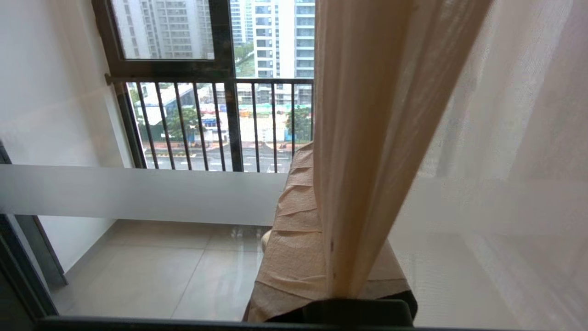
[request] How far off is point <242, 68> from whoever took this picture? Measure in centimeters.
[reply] 165.7 centimeters
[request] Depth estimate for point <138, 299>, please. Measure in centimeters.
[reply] 152.2 centimeters
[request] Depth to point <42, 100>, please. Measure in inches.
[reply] 55.6 inches
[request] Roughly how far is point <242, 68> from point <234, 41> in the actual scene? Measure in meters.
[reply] 0.148 meters
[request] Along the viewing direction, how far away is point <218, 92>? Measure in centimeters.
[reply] 172.8 centimeters
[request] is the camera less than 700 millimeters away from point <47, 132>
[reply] no
